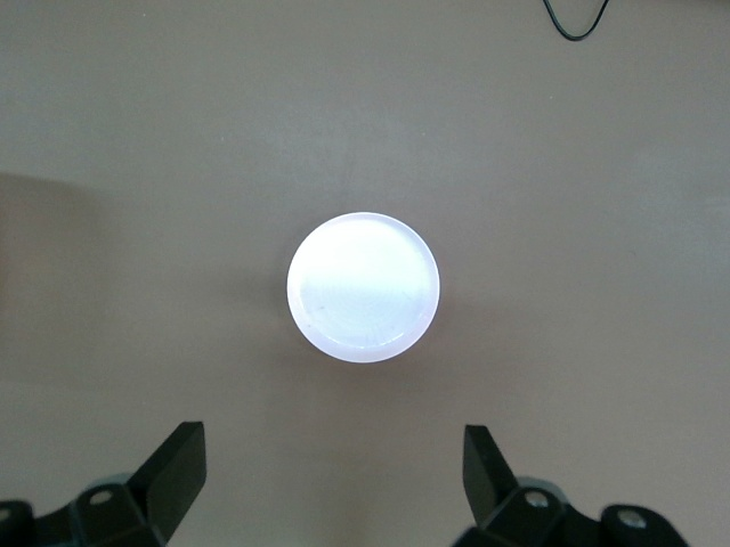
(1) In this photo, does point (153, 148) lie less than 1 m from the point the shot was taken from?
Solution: yes
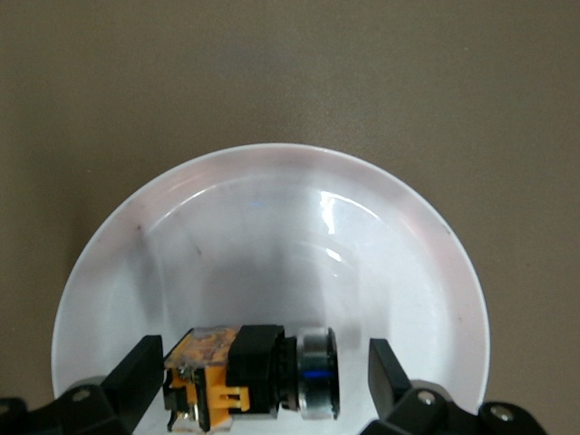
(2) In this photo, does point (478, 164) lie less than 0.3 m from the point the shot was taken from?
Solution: yes
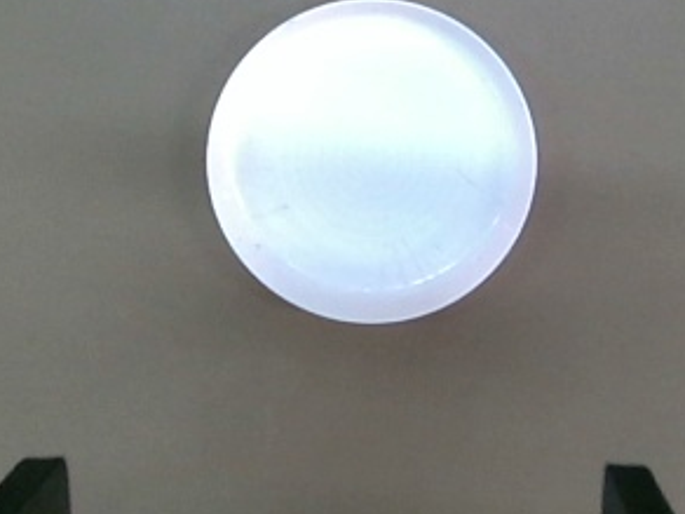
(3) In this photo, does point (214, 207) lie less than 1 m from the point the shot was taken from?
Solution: yes
